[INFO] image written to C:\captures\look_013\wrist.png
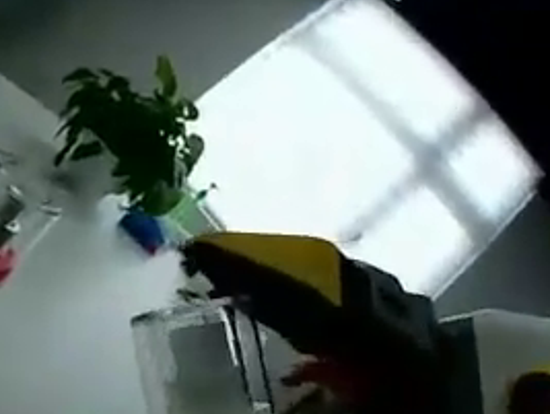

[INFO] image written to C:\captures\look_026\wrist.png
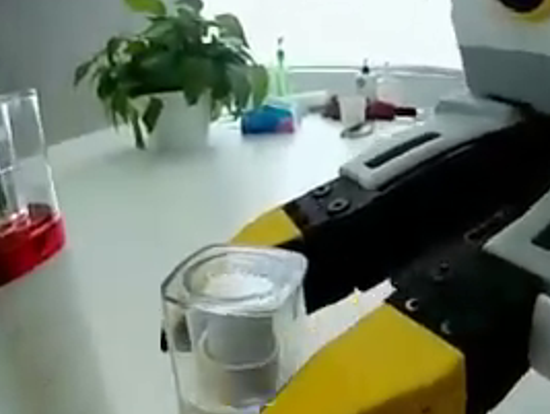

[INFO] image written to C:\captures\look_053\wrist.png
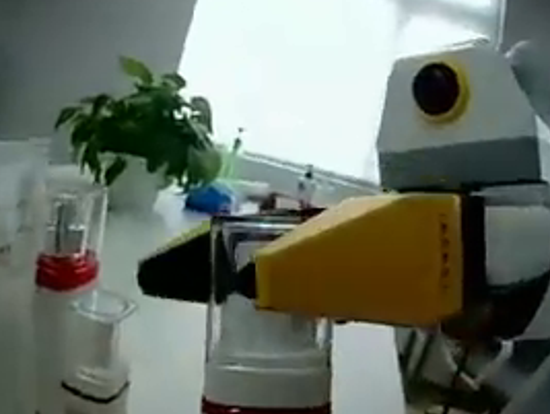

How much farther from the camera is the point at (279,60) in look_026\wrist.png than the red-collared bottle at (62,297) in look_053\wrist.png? 50.2 in
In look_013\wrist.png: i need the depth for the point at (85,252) approx. 27.3 in
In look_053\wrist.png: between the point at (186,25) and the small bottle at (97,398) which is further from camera the point at (186,25)
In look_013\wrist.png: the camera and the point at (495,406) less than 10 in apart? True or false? true
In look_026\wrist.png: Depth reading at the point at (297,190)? approx. 22.9 in
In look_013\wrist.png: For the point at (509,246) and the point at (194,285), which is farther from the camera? the point at (509,246)
